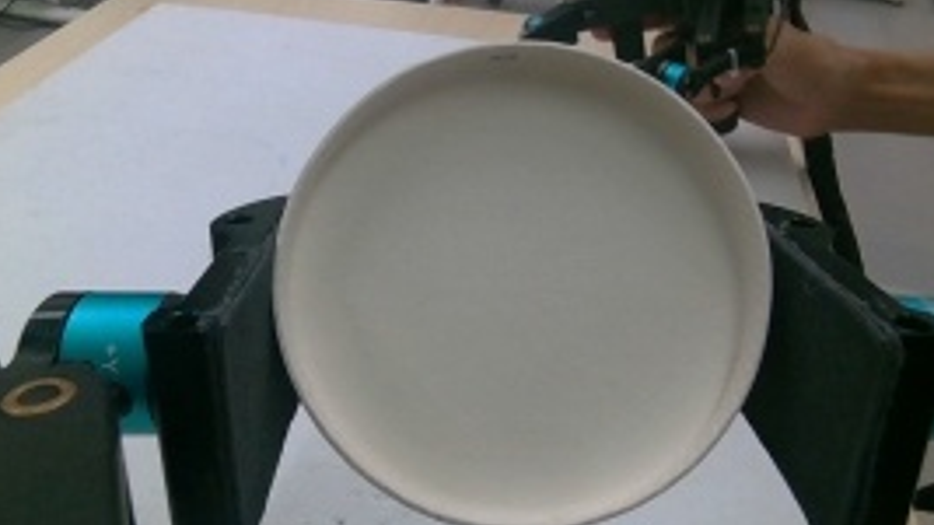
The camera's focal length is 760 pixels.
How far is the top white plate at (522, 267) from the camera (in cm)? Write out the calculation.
Physical span: about 5.7 cm
Edge pixels: (278, 287), (767, 287)
Span in pixels = 767 - 278 = 489 px
Distance = focal length * physical span / span in pixels = 760 * 5.7 / 489 = 8.9 cm
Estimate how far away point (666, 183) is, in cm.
9.2
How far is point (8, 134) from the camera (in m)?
0.463
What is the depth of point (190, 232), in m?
0.395
